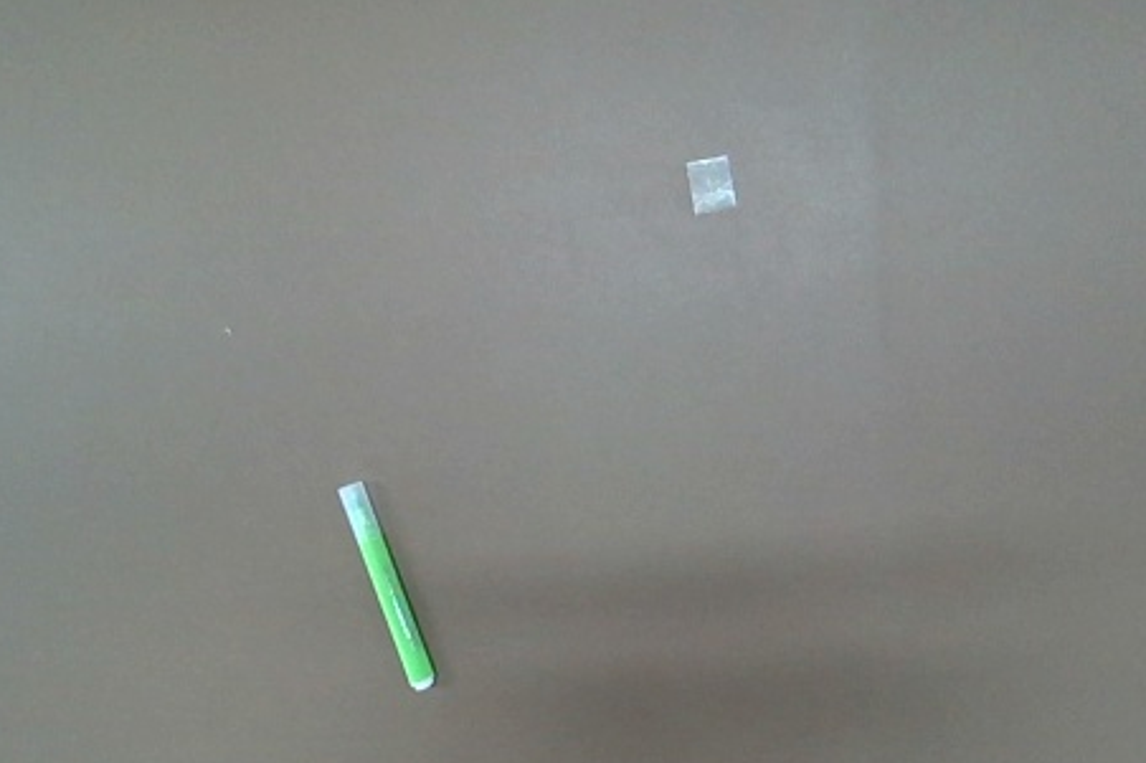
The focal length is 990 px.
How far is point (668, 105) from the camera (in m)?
0.549
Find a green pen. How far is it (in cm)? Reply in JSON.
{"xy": [358, 510], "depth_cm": 58.9}
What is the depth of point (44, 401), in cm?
60.5
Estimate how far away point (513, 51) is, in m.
0.554
